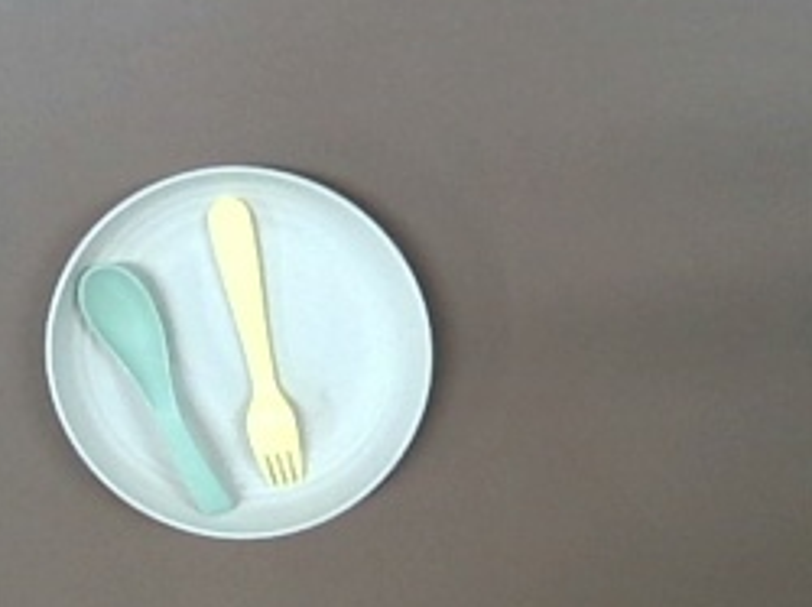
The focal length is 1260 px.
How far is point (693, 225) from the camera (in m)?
0.65
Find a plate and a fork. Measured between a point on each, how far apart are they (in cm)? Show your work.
Plate: pixel (352, 339), depth ≈ 66.4 cm
Fork: pixel (274, 426), depth ≈ 66.9 cm
Gap across the image ≈ 6.2 cm
Depth gap = 66.9 - 66.4 = 0.5 cm
Distance = √(gap across the image² + depth gap²) = √(6.2² + 0.5²) = 6.2 cm
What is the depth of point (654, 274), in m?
0.66
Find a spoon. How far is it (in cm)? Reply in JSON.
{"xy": [115, 300], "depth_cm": 65.3}
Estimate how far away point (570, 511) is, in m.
0.68
